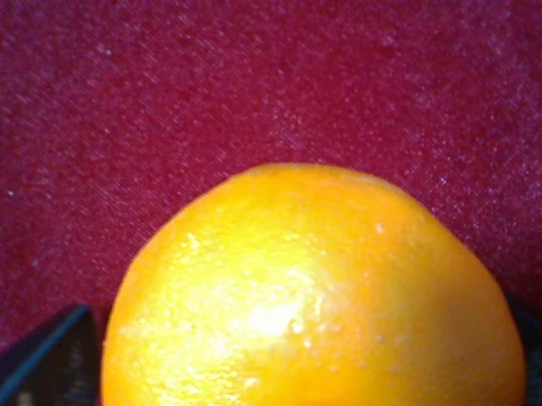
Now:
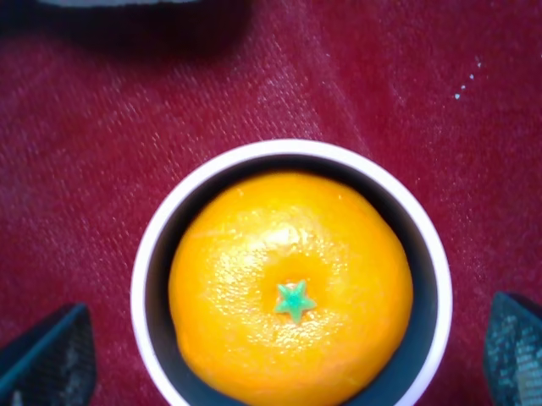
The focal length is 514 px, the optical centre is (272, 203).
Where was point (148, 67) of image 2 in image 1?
out of view
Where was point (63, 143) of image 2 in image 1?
out of view
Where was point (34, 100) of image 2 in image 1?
out of view
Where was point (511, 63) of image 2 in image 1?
out of view
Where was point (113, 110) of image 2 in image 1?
out of view
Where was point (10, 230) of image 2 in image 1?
out of view
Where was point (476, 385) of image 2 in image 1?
out of view
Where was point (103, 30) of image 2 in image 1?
out of view
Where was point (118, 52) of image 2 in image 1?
out of view
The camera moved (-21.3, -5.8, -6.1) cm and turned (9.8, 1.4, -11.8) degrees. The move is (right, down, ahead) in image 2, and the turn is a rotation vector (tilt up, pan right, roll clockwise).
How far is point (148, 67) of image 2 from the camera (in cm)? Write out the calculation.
In image 1: out of view, so can't triangulate
Depth ≈ 19.8 cm
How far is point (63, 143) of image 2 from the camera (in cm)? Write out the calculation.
In image 1: out of view, so can't triangulate
Depth ≈ 19.9 cm
